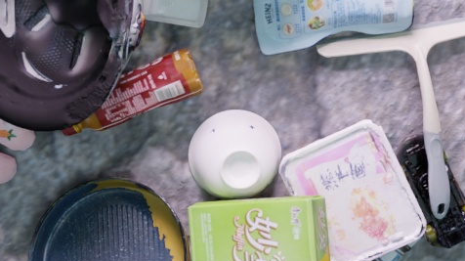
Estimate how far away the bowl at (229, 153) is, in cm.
110.2
